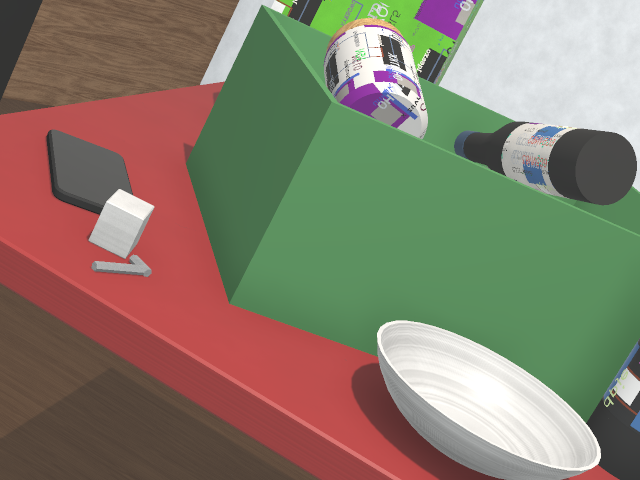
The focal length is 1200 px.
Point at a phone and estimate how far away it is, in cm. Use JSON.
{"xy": [84, 171], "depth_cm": 98.0}
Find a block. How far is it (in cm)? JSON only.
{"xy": [121, 223], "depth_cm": 86.9}
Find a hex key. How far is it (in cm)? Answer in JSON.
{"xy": [123, 268], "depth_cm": 84.8}
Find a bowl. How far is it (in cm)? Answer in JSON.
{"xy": [482, 406], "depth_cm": 92.2}
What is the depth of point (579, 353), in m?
0.980
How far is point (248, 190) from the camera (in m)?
0.950
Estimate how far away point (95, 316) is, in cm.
80.1
